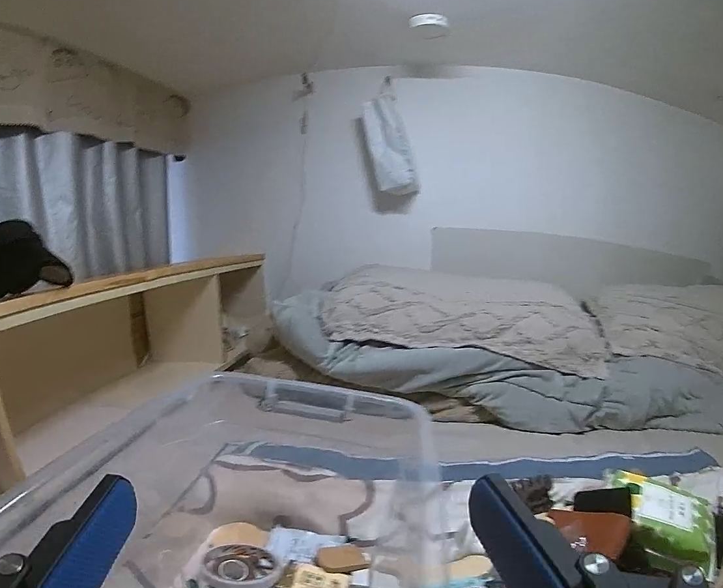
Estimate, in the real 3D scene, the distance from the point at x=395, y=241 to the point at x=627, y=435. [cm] Best guess: 87.1 centimetres.
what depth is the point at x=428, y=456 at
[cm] Roughly 30.4 centimetres from the viewpoint.
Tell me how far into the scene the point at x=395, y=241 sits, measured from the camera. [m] Maybe 1.273 metres.
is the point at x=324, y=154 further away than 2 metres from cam no
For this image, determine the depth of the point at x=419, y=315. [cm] Around 90.3 centimetres.
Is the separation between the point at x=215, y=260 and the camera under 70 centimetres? no
